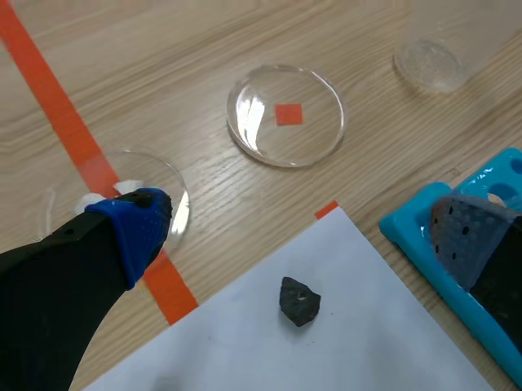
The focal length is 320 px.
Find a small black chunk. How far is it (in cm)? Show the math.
Pixel: (298, 300)
Endpoints: (281, 289), (315, 316)
Apparent span = √((315 - 281)² + (316 - 289)²) = 43 px
Physical span ≈ 2.6 cm
Distance from the camera = focal length × physical span / apparent span = 320 × 2.6 / 43 = 19.3 cm
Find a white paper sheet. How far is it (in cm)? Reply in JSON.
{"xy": [326, 341], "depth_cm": 19.2}
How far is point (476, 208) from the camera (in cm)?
9.0
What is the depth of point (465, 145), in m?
0.26
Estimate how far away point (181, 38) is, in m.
0.27
